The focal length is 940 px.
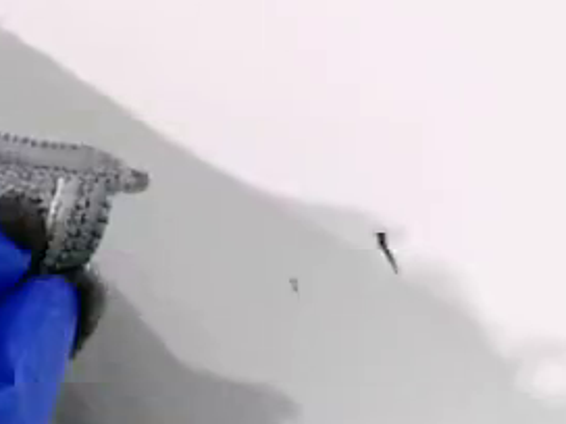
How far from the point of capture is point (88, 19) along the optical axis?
0.214 meters

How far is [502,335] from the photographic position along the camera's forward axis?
0.637 ft

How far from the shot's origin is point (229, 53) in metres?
0.204

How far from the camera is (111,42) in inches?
8.38

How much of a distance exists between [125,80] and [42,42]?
0.025m

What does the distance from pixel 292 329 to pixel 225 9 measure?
71 millimetres

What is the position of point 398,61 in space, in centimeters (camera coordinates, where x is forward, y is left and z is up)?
(19.5, -2.3, 3.1)

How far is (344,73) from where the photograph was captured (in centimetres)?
19.8

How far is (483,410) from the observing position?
7.72 inches

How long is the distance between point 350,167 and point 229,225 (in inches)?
1.14

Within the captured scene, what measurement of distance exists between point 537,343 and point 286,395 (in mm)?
52

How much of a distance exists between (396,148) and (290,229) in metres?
0.028

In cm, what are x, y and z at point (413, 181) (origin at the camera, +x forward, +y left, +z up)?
(19.6, -2.6, 0.6)

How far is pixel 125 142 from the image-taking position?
0.214 meters

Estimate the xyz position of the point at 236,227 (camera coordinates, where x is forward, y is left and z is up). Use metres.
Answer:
(0.206, 0.010, -0.003)

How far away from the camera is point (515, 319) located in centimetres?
19.3

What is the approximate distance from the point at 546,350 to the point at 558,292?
1.2 centimetres

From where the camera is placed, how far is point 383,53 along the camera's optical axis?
0.195 meters
